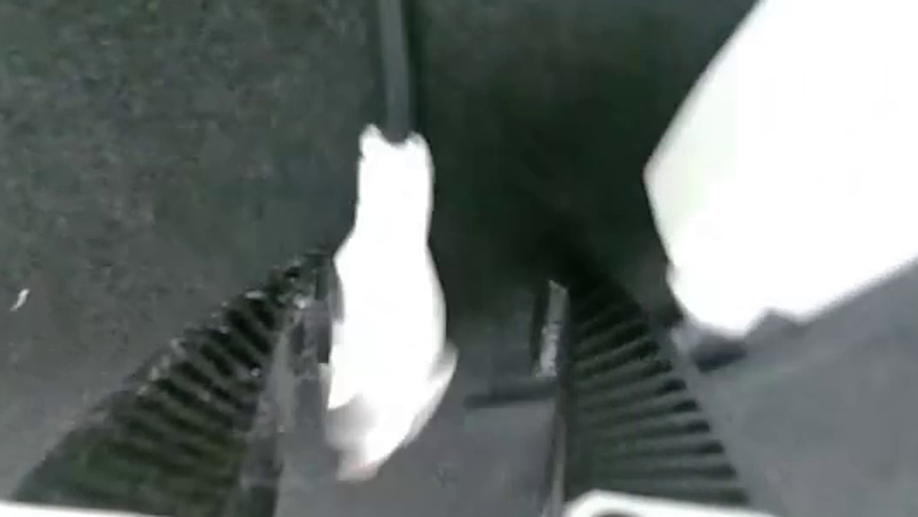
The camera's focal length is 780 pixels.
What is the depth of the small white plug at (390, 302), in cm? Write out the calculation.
Real size ≈ 1.8 cm
Edge pixels: (334, 302), (445, 302)
Apparent size = 445 − 334 = 111 px
Distance = focal length × real size / apparent size = 780 × 1.8 / 111 = 12.6 cm
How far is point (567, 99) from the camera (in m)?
0.10
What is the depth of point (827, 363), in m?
0.14
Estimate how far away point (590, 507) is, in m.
0.08
